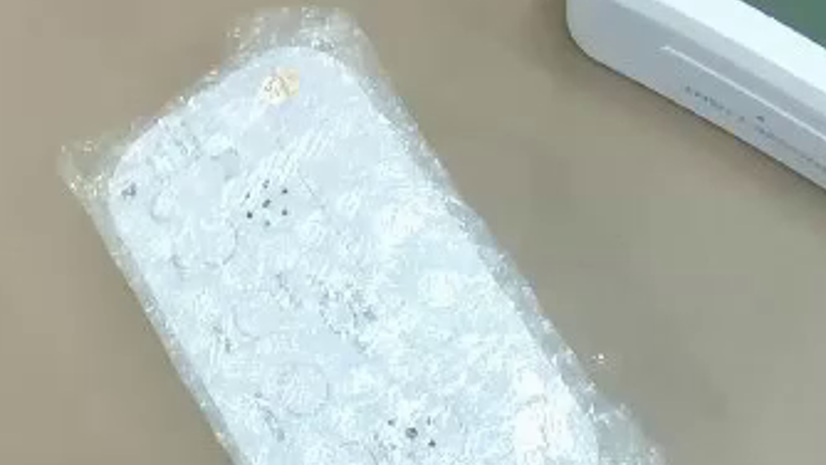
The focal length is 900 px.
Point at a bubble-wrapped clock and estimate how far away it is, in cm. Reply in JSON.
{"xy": [354, 357], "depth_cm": 19.8}
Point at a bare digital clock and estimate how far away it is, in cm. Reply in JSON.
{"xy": [807, 6], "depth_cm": 19.5}
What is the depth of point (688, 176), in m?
0.240
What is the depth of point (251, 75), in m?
0.212
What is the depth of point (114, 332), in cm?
26.7
